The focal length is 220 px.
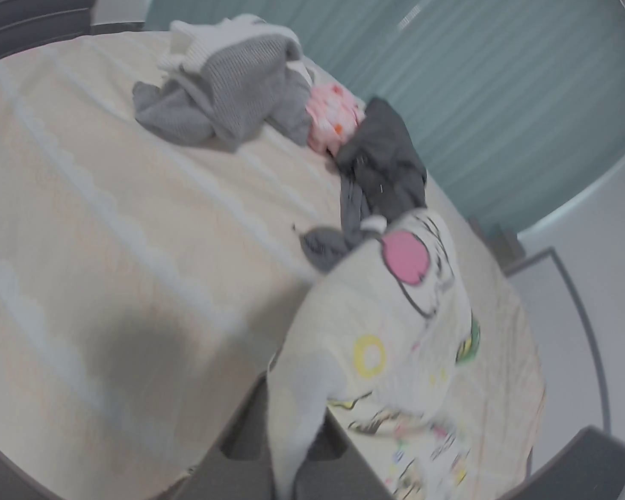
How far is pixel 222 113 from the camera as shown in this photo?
16.4 centimetres

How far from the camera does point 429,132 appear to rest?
4.173 feet

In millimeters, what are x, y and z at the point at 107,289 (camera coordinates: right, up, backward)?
(-111, -21, -89)

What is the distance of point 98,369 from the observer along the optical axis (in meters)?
0.069

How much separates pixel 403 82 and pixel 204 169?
4.813ft

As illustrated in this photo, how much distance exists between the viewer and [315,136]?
310 mm

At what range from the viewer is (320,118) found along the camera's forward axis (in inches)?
11.58

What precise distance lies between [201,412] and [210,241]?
111 millimetres

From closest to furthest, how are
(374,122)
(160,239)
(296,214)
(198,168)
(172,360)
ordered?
(172,360), (160,239), (198,168), (296,214), (374,122)

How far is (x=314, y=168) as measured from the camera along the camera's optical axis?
29.9cm

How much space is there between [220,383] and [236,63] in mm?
238

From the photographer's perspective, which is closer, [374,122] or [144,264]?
[144,264]

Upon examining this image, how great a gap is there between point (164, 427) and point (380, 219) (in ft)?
0.859

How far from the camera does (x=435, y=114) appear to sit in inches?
46.66

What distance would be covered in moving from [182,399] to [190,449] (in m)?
0.028

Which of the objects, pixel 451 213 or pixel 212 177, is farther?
pixel 451 213

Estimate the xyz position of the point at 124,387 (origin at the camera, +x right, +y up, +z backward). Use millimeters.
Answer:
(-91, -69, -74)

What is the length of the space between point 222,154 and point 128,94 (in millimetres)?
130

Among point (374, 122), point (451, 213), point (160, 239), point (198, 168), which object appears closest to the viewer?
point (160, 239)

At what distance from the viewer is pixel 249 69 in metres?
0.154

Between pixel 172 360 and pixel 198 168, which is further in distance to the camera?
pixel 198 168

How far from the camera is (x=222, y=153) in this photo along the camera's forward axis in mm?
203

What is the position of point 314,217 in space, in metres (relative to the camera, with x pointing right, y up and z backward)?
(0.003, 0.035, -0.241)
